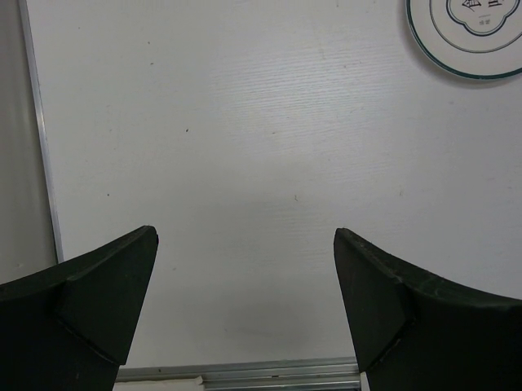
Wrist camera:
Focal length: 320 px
fingertips → the metal rail at 245,373 (centimeters): 34.8
